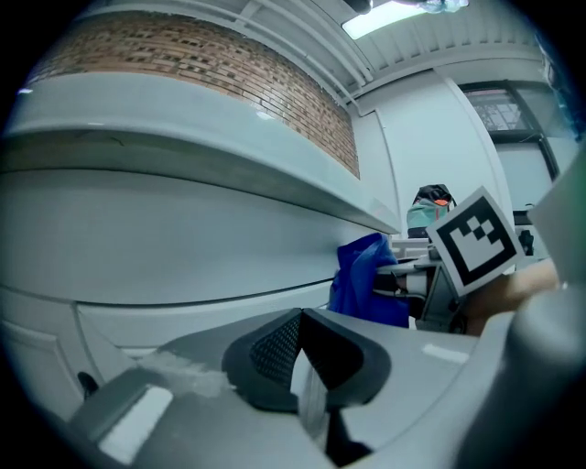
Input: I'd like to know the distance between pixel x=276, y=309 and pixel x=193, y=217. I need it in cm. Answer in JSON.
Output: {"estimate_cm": 10.9}
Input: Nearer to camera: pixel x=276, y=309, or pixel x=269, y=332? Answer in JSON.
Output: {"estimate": "pixel x=269, y=332"}
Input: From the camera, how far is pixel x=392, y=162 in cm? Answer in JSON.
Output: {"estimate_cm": 113.4}
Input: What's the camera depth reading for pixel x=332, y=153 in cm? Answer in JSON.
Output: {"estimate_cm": 104.9}
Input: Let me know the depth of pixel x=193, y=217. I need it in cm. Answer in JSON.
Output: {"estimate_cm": 8.5}
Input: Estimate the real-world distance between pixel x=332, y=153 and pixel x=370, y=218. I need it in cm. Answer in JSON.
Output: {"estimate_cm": 110.3}
